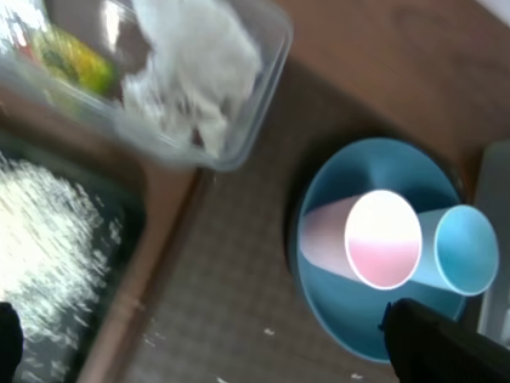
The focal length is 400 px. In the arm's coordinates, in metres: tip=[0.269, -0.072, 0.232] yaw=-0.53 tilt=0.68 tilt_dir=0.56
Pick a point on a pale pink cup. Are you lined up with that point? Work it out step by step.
Pale pink cup: pixel (344, 243)
Going straight down, the gripper lands at: (93, 260)
Gap right in the picture ≈ 0.173 m
Gap up in the picture ≈ 0.016 m
Picture right, in the arm's axes = (cos(yaw), sin(yaw)) = (cos(-0.53), sin(-0.53)) = (0.863, -0.506)
Picture up, in the arm's axes = (-sin(yaw), cos(yaw)) = (0.506, 0.863)
Move = gap right · picture right + gap up · picture up = 0.173 · (0.863, -0.506) + 0.016 · (0.506, 0.863) = (0.157, -0.074) m
New position = tip + move = (0.269, -0.072) + (0.157, -0.074) = (0.426, -0.146) m
Distance to move = √(0.157² + (-0.074)²) = 0.174 m
Lined up (within 0.02 m)? 0.174 ≥ 0.02, so no
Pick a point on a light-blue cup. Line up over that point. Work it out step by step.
Light-blue cup: pixel (459, 255)
Going straight down, the gripper lands at: (93, 260)
Gap right in the picture ≈ 0.318 m
Gap up in the picture ≈ 0.005 m
Picture right, in the arm's axes = (cos(yaw), sin(yaw)) = (cos(-0.53), sin(-0.53)) = (0.863, -0.506)
Picture up, in the arm's axes = (-sin(yaw), cos(yaw)) = (0.506, 0.863)
Move = gap right · picture right + gap up · picture up = 0.318 · (0.863, -0.506) + 0.005 · (0.506, 0.863) = (0.277, -0.157) m
New position = tip + move = (0.269, -0.072) + (0.277, -0.157) = (0.546, -0.229) m
Distance to move = √(0.277² + (-0.157)²) = 0.318 m
Lined up already (within 0.02 m)? 0.318 ≥ 0.02, so no
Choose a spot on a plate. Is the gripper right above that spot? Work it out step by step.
Plate: pixel (379, 163)
Going straight down, the gripper lands at: (93, 260)
Gap right in the picture ≈ 0.272 m
Gap up in the picture ≈ 0.094 m
Picture right, in the arm's axes = (cos(yaw), sin(yaw)) = (cos(-0.53), sin(-0.53)) = (0.863, -0.506)
Picture up, in the arm's axes = (-sin(yaw), cos(yaw)) = (0.506, 0.863)
Move = gap right · picture right + gap up · picture up = 0.272 · (0.863, -0.506) + 0.094 · (0.506, 0.863) = (0.282, -0.057) m
New position = tip + move = (0.269, -0.072) + (0.282, -0.057) = (0.551, -0.129) m
Distance to move = √(0.282² + (-0.057)²) = 0.288 m
Lined up (within 0.02 m)? 0.288 ≥ 0.02, so no
